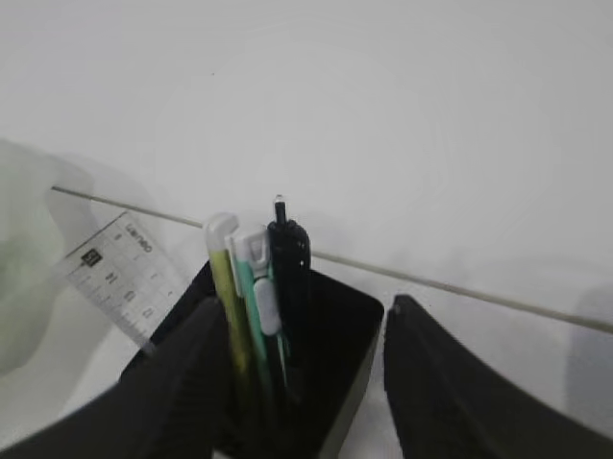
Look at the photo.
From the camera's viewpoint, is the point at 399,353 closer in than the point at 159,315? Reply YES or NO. YES
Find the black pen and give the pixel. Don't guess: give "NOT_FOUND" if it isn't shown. 290,258
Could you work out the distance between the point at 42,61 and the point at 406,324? I get 49.1 cm.
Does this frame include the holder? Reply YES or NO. YES
